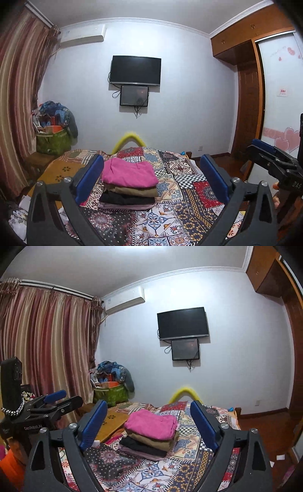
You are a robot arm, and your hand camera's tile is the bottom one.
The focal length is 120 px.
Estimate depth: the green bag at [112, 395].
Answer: About 171 cm.
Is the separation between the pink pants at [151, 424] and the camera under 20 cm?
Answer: No.
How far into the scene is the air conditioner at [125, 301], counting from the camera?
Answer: About 181 cm.
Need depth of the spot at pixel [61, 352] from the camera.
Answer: About 145 cm.
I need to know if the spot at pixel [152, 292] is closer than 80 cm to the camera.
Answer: No.
